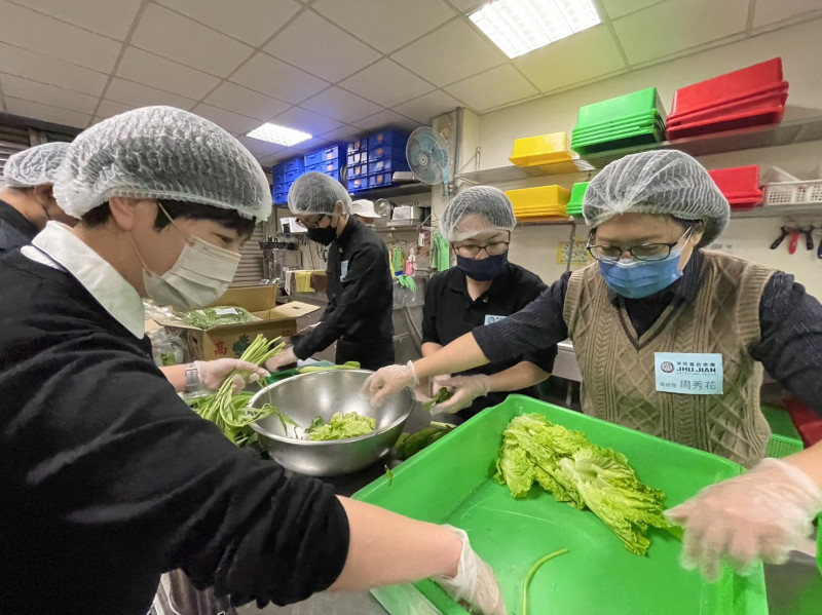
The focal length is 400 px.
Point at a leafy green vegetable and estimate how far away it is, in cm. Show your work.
Position in the image: (578, 477)
Edge pixels: (502, 432), (669, 527)
Size in the image = sqrt((669 - 502)^2 + (527 - 432)^2) = 192 px
Actual size: about 30.3 cm
Depth = focal length * actual size / size in the image = 400 * 30.3 / 192 = 63.1 cm
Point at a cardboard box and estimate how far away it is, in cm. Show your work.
Position in the image: (245, 331)
Edge pixels: (146, 329), (316, 306)
Size in the image = sqrt((316 - 146)^2 + (329 - 306)^2) = 172 px
Actual size: about 59.8 cm
Depth = focal length * actual size / size in the image = 400 * 59.8 / 172 = 139.1 cm
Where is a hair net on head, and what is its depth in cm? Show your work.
Position in the image: (161, 164)
Edge pixels: (67, 158), (262, 170)
Size in the image = sqrt((262 - 67)^2 + (170 - 158)^2) = 195 px
Actual size: about 23.3 cm
Depth = focal length * actual size / size in the image = 400 * 23.3 / 195 = 47.8 cm
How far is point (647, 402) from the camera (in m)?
0.704
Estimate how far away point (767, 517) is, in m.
0.432
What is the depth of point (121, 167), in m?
0.464
